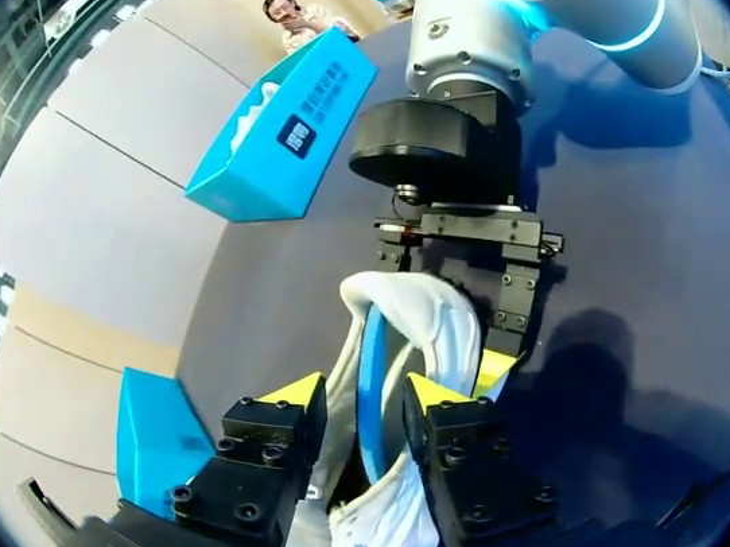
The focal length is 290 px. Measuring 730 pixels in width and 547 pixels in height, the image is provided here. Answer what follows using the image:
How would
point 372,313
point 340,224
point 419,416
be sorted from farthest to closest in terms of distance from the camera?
point 340,224 > point 372,313 > point 419,416

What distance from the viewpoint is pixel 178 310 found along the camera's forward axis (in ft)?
4.238

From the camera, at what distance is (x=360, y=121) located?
120 millimetres

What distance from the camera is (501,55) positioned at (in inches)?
4.68

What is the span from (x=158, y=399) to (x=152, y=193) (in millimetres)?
1190

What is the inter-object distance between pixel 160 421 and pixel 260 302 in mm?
287

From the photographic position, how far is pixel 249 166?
33.7 centimetres

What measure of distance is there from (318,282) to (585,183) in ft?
0.991

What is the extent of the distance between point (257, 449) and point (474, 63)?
0.210 metres

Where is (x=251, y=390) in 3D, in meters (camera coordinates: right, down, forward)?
(-0.156, 0.160, 0.346)

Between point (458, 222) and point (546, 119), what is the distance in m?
0.200

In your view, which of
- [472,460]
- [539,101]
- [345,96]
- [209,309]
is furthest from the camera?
[209,309]

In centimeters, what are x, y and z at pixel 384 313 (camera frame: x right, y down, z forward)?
(0.8, 1.6, 11.7)

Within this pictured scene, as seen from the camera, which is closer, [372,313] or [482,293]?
[372,313]

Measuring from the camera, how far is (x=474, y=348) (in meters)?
0.142

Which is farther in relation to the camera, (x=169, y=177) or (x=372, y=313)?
(x=169, y=177)

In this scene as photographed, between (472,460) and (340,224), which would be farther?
(340,224)

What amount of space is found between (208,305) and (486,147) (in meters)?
0.586

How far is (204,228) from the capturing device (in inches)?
54.23

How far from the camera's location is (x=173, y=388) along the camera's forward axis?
48.3 cm

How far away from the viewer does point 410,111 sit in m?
0.104

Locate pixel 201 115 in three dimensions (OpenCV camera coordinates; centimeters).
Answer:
(-94.5, -90.3, 125.5)

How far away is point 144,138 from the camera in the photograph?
1.024 meters
